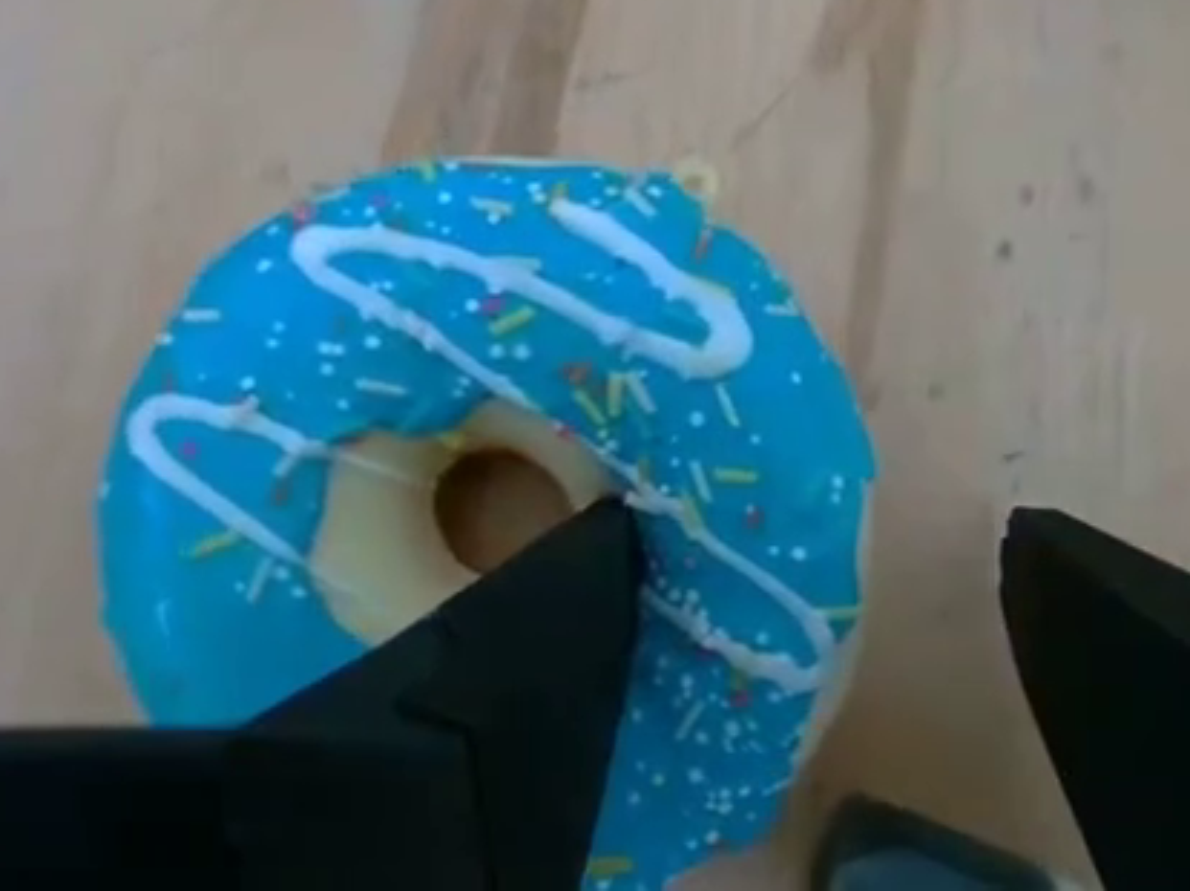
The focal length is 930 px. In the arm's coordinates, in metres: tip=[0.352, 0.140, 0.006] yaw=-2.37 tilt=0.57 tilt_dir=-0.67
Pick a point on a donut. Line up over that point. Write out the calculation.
Donut: pixel (504, 507)
Where the gripper would land: (814, 537)
Offset right in the image ~ -0.038 m
Offset up in the image ~ 0.004 m
Image right, in the arm's axes = (cos(yaw), sin(yaw)) = (cos(-2.37), sin(-2.37)) = (-0.717, -0.697)
Image up, in the arm's axes = (-sin(yaw), cos(yaw)) = (0.697, -0.717)
Move = offset right * image right + offset up * image up = -0.038 * (-0.717, -0.697) + 0.004 * (0.697, -0.717) = (0.030, 0.024) m
Target = tip + move = (0.352, 0.140) + (0.030, 0.024) = (0.382, 0.164) m
Length of the move = sqrt(0.030**2 + 0.024**2) = 0.038 m
Lined up before moving (within 0.02 m)? 0.038 >= 0.02, so no
